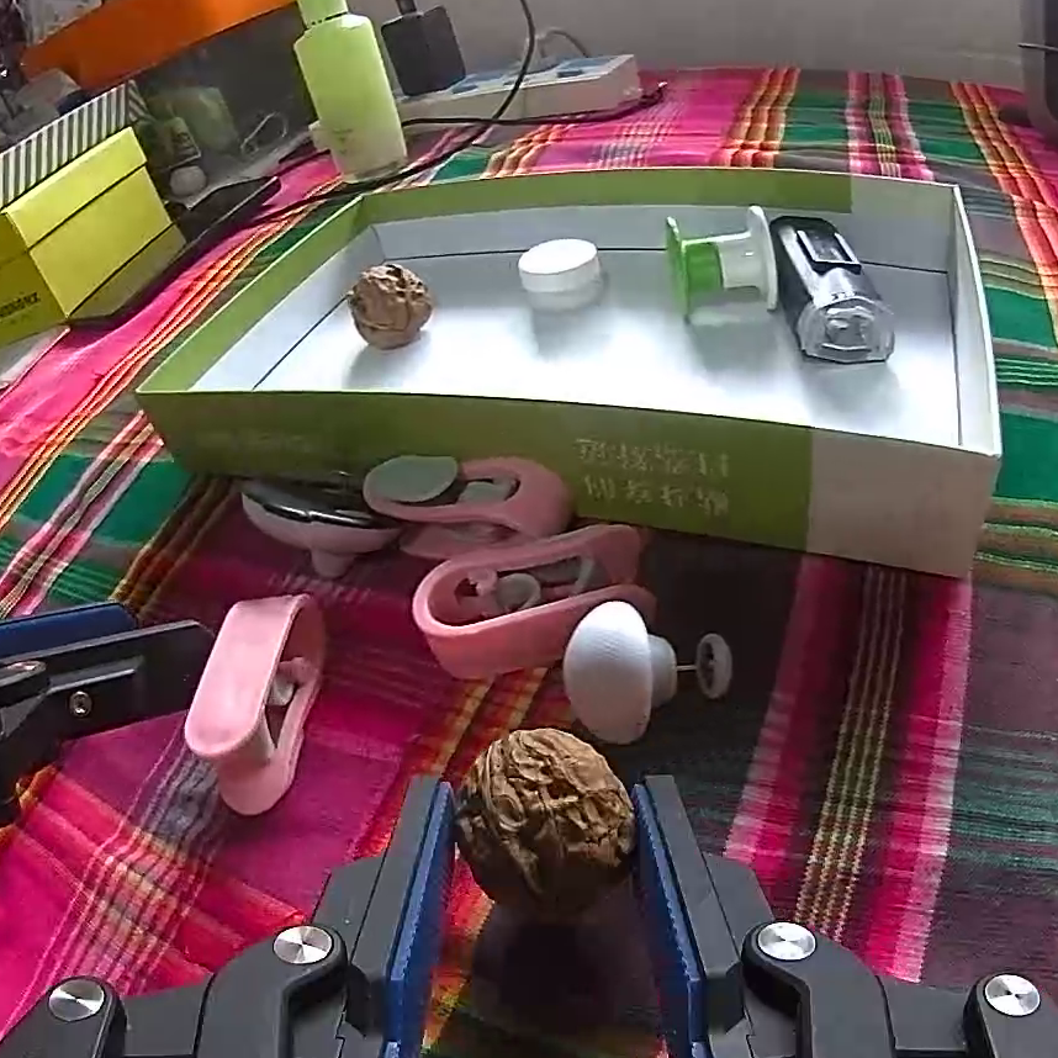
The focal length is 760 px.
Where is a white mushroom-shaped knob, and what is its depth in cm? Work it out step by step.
Position in the image: (619, 664)
Edges: (611, 601), (662, 703)
Span in pixels = √((662 − 611)² + (703 − 601)²) = 114 px
True span ≈ 2.1 cm
Depth = focal length × true span / span in pixels = 760 × 2.1 / 114 = 14.0 cm
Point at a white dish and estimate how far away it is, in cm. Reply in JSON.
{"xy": [323, 522], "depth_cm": 16.5}
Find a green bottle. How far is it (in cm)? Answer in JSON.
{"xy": [348, 72], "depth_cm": 36.2}
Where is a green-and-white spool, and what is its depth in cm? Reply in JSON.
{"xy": [718, 263], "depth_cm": 20.9}
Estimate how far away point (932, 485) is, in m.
0.131
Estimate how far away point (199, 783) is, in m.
0.161
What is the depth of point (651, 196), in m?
0.244
